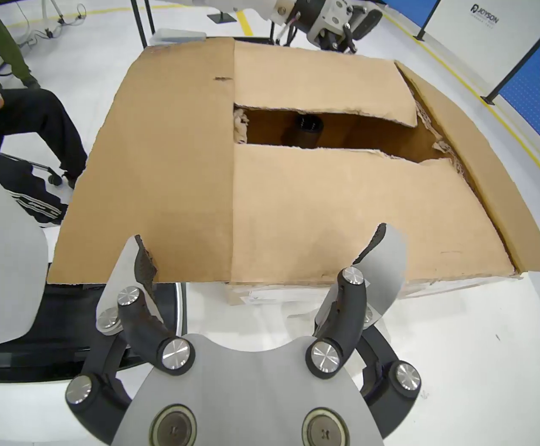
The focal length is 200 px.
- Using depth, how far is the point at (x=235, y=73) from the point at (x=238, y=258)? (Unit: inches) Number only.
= 8.5
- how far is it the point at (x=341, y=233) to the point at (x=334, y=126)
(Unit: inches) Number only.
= 11.0
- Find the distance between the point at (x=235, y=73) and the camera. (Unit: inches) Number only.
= 8.9
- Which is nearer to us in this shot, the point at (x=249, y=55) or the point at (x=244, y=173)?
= point at (x=244, y=173)
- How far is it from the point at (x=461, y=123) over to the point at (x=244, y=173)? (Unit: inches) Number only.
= 11.0
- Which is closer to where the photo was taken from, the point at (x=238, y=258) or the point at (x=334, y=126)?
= point at (x=238, y=258)
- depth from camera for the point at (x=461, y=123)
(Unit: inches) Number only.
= 9.4
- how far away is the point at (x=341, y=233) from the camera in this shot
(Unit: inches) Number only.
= 6.2
